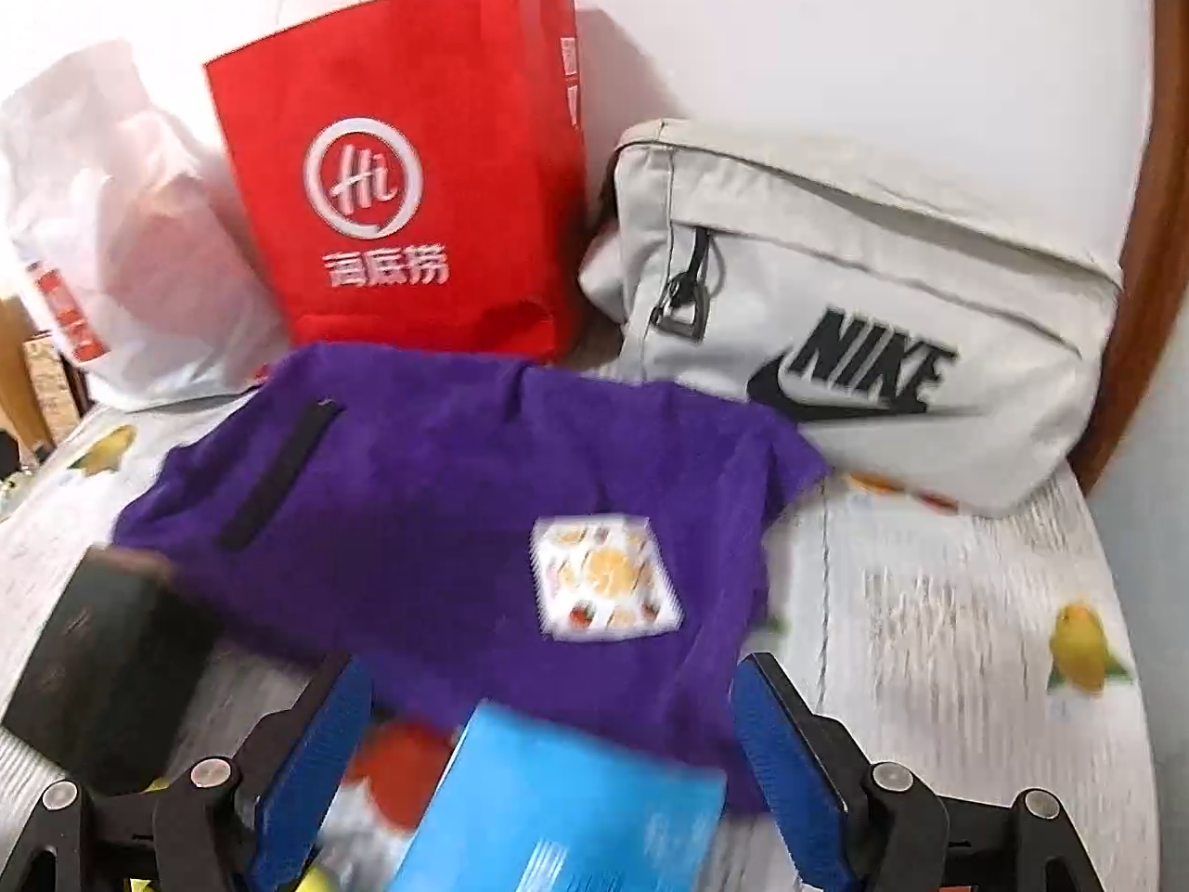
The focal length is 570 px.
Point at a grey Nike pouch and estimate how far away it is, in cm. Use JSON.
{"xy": [864, 312], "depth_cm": 25.4}
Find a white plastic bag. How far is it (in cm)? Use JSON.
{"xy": [112, 247], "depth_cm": 28.9}
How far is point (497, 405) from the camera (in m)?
0.337
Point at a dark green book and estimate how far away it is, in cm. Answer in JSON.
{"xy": [108, 666], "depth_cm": 19.2}
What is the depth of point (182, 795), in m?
0.061
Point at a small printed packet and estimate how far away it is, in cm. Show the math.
Pixel: (602, 576)
Edges: (537, 586), (665, 569)
Apparent size = sqrt((665 - 537)^2 + (586 - 569)^2) = 129 px
Real size ≈ 6.3 cm
Depth = focal length * real size / apparent size = 570 * 6.3 / 129 = 27.8 cm
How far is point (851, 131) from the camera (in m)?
0.306
